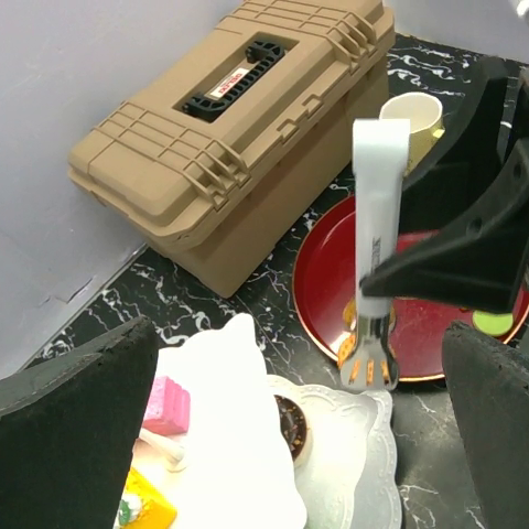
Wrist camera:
is the pink cake left of the jaws
(yes/no) Yes.
How far past the fingertips, in the pointing direction, is the pink cake? About 34 mm.
